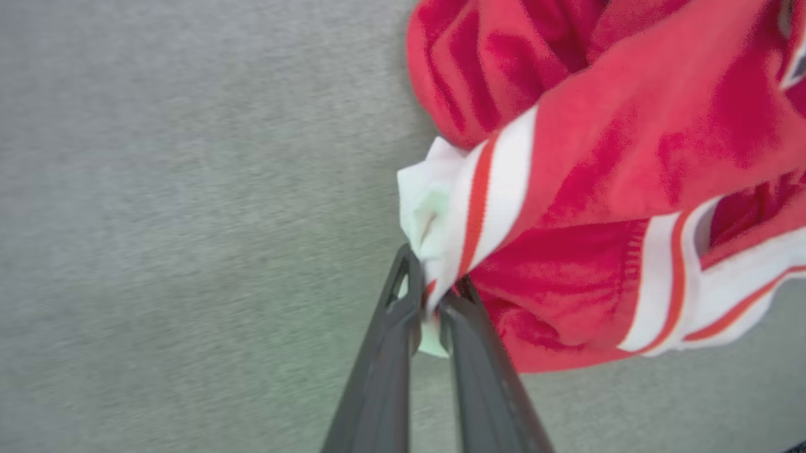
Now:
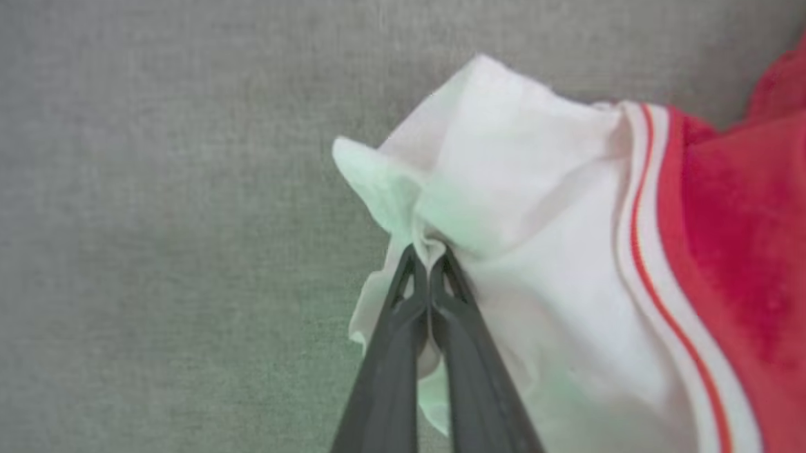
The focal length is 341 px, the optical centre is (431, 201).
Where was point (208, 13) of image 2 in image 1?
out of view
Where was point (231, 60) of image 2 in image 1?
out of view
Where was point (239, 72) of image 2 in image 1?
out of view
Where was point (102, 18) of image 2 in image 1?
out of view
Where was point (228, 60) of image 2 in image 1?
out of view
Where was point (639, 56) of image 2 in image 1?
[273, 44]
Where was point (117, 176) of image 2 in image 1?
out of view
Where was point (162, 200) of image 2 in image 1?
out of view
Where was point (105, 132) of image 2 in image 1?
out of view
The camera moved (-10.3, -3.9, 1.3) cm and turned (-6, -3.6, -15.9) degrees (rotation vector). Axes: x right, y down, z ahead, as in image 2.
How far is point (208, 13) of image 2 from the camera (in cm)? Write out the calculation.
In image 1: out of view, so can't triangulate
Estimated depth ≈ 11.5 cm
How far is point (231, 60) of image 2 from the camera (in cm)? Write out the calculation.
In image 1: out of view, so can't triangulate
Estimated depth ≈ 11.4 cm
